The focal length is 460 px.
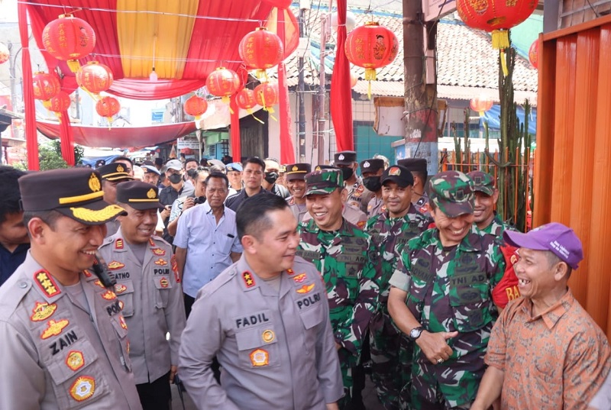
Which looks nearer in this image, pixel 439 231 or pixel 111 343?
pixel 111 343

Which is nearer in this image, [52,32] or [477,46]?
[52,32]

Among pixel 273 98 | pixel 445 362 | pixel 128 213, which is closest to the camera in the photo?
pixel 445 362

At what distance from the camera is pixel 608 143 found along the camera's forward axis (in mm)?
2371

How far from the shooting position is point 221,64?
11875 millimetres

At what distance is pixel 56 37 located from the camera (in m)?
7.20

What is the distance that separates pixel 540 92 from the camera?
2770 millimetres

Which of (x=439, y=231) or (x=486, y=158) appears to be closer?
(x=439, y=231)

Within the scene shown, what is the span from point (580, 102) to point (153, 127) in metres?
16.4

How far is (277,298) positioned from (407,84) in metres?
4.14

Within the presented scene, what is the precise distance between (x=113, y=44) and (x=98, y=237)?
10428 millimetres

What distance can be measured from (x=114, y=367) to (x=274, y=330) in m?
0.63

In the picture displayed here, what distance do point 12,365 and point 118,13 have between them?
958 cm

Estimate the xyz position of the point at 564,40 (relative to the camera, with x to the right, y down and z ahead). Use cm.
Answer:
(148, -95, 264)

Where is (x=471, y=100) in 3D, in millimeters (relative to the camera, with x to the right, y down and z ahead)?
(4320, -2721, 11953)

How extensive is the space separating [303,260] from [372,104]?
11360 mm

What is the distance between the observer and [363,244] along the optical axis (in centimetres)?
302

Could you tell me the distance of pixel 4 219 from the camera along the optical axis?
208cm

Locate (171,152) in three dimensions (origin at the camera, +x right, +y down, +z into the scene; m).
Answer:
(-7.88, -3.10, 27.02)

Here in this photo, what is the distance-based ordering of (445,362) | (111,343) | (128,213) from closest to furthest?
(111,343), (445,362), (128,213)

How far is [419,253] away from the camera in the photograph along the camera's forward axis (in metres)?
2.52

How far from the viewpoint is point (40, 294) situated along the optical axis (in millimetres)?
1545

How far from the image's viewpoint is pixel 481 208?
313 cm
